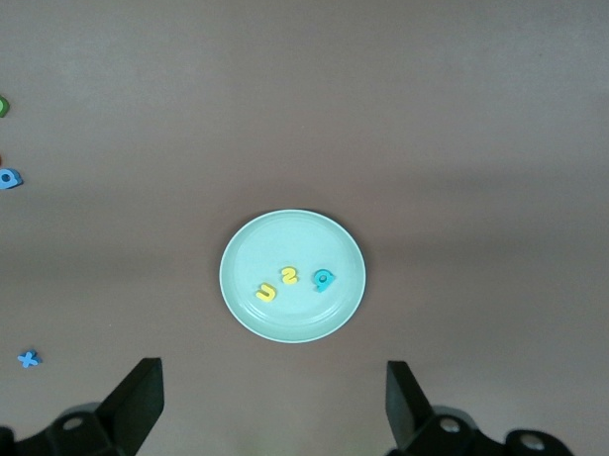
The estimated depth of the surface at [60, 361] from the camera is 58.6 cm.
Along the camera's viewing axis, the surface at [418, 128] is 48.4 cm out.
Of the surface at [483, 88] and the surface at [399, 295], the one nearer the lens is the surface at [483, 88].
